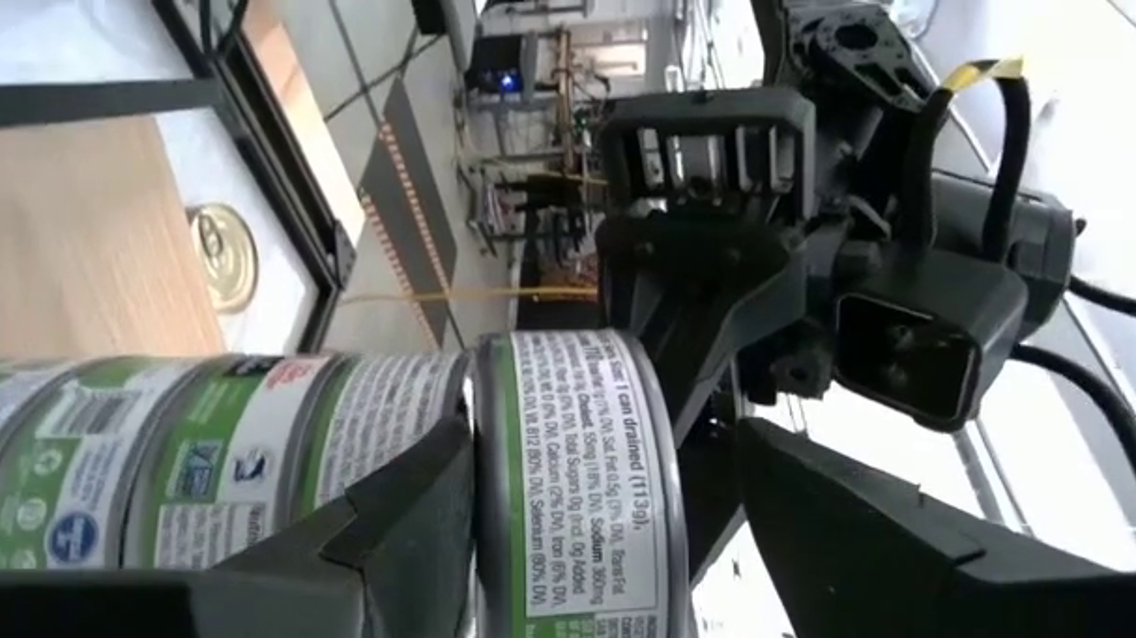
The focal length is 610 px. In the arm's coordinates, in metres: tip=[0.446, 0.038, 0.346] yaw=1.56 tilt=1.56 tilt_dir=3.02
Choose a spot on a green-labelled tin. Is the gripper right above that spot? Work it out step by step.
Green-labelled tin: pixel (219, 470)
Going straight down, the gripper lands: left of the picture
Error right in the picture ≈ 0.008 m
Error up in the picture ≈ 0.011 m
Picture right, in the arm's axes = (cos(yaw), sin(yaw)) = (cos(1.56), sin(1.56)) = (0.011, 1.000)
Picture up, in the arm's axes = (-sin(yaw), cos(yaw)) = (-1.000, 0.011)
Move = error right × picture right + error up × picture up = 0.008 × (0.011, 1.000) + 0.011 × (-1.000, 0.011) = (-0.011, 0.008) m
Goal = tip + move = (0.446, 0.038) + (-0.011, 0.008) = (0.435, 0.046) m
Distance to move = √((-0.011)² + 0.008²) = 0.014 m
Lined up (within 0.02 m)? 0.014 < 0.02, so yes
